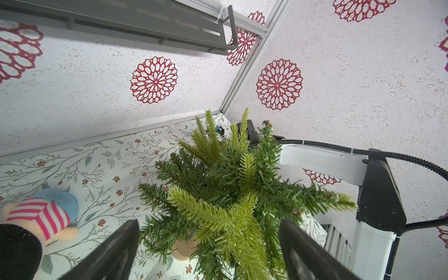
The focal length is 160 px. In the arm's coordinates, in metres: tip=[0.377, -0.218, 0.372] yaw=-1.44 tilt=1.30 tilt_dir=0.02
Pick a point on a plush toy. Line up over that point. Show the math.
Plush toy: pixel (35, 223)
Spot straight below the gripper: below the picture
Gap right in the picture ≈ -0.218 m
Gap up in the picture ≈ 0.069 m
Picture right, in the arm's axes = (cos(yaw), sin(yaw)) = (cos(-1.44), sin(-1.44)) = (0.130, -0.991)
Picture up, in the arm's axes = (-sin(yaw), cos(yaw)) = (0.991, 0.130)
Move = gap right × picture right + gap up × picture up = -0.218 × (0.130, -0.991) + 0.069 × (0.991, 0.130) = (0.040, 0.225) m
New position = tip + move = (0.377, -0.218) + (0.040, 0.225) = (0.417, 0.007) m
Distance to move = √(0.040² + 0.225²) = 0.229 m
Lined up already (within 0.02 m)? 0.229 ≥ 0.02, so no
